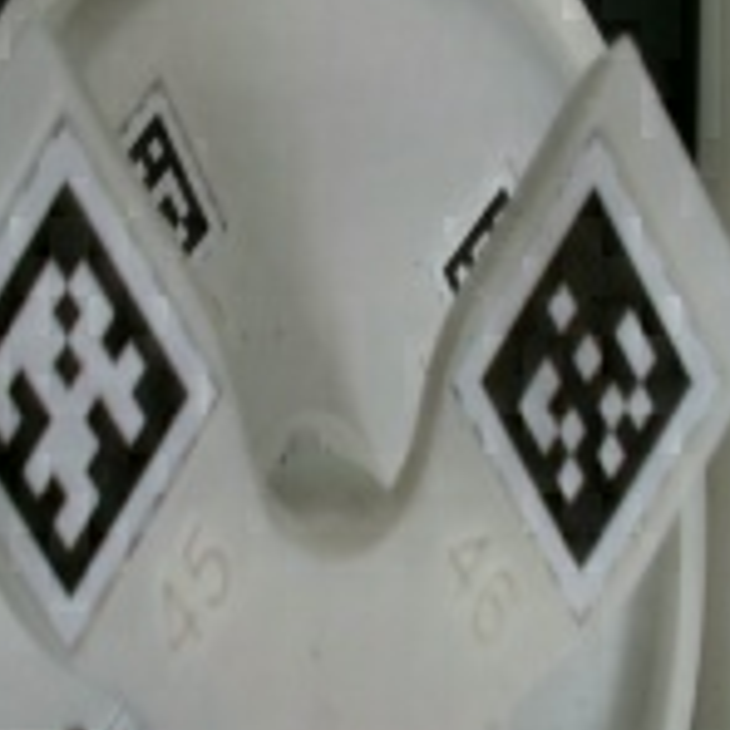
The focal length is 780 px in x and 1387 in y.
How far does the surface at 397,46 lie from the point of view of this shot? ~200 mm
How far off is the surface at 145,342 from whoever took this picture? ~93 mm
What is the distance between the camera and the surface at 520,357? ~97 mm
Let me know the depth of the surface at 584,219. ~97 mm
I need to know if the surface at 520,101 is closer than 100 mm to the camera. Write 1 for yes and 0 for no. 0
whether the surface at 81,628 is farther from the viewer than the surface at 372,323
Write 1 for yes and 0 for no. 0
